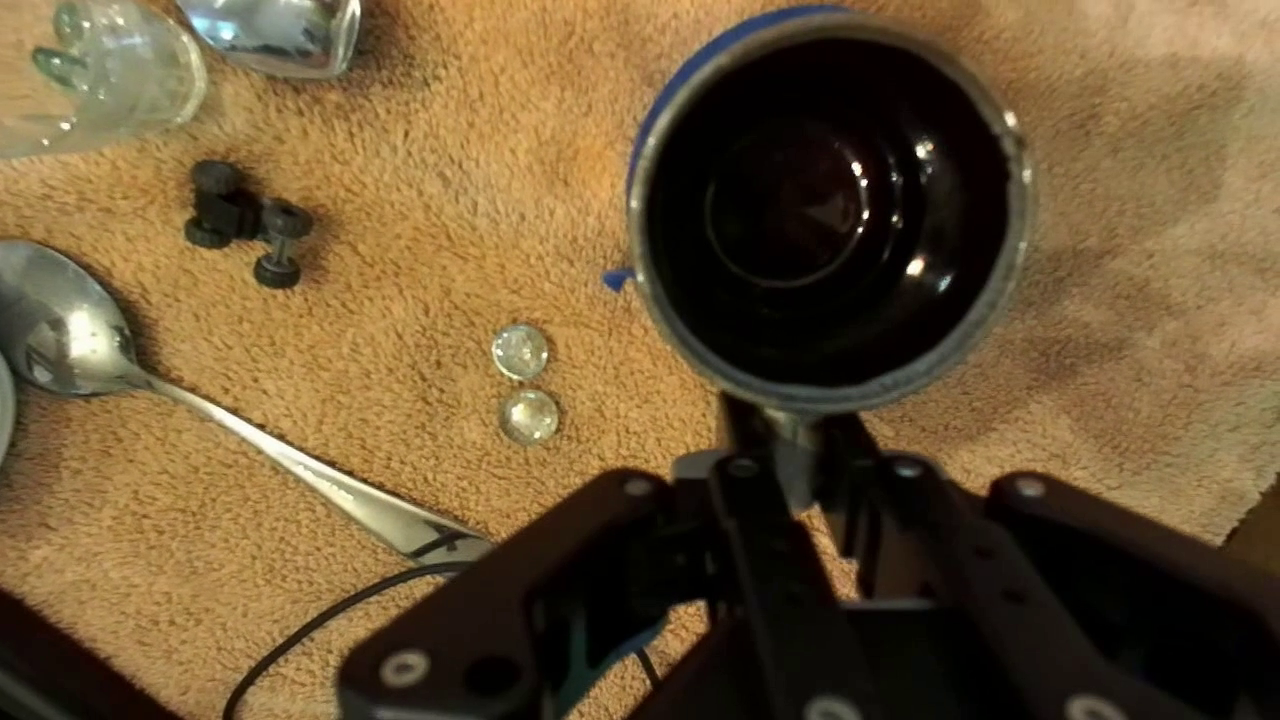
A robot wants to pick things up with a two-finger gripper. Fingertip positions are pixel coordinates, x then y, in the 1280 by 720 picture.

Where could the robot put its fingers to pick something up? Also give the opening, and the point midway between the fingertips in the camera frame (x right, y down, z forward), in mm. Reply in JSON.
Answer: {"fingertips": [[275, 317], [310, 166]], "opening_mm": 50, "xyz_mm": [-110, -37, 229]}

